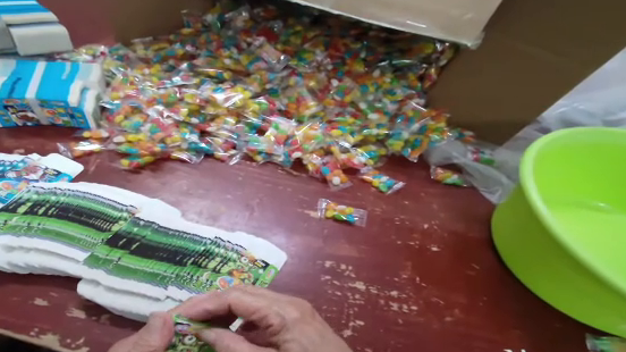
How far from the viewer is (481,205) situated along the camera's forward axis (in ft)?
1.826

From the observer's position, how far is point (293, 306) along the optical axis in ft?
0.763

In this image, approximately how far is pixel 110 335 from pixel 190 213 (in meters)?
0.189

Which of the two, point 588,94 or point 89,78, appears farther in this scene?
point 588,94

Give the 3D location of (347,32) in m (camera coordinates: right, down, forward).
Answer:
(0.048, -0.299, 0.632)

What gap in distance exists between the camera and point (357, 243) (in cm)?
44.0

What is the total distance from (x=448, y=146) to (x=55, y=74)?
57.8 cm

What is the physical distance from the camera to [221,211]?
1.403 feet

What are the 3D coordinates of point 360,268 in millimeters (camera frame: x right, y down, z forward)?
(54, 144, 415)

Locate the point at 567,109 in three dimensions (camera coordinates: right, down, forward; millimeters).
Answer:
(351, -118, 583)

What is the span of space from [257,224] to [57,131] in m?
0.332

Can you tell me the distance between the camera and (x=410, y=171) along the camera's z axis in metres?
0.573

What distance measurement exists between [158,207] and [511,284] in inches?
17.37

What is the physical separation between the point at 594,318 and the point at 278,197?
1.336 feet

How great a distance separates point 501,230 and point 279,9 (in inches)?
21.42

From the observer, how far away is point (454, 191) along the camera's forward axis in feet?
1.867

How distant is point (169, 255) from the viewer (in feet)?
1.069

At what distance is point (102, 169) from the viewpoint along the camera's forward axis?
43.4cm

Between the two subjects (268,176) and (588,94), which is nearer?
(268,176)

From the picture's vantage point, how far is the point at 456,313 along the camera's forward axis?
1.319 feet
